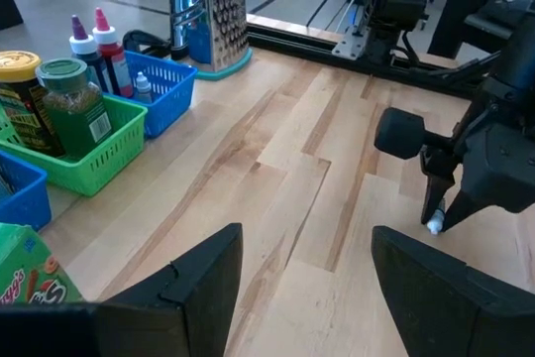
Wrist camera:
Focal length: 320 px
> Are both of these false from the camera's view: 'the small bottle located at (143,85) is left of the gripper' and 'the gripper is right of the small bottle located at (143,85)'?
no
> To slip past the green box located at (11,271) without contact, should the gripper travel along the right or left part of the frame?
right
